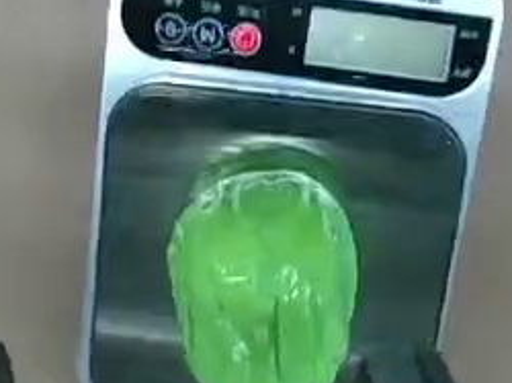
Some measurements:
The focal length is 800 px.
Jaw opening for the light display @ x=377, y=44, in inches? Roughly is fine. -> around 1 in
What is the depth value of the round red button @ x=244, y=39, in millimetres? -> around 301 mm
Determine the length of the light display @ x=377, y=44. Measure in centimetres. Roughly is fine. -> around 5 cm
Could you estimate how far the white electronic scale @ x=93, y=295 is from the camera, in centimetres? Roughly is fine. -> around 32 cm
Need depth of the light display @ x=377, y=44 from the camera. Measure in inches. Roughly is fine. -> around 12 in
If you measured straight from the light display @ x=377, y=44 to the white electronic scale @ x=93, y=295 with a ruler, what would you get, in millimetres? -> around 151 mm
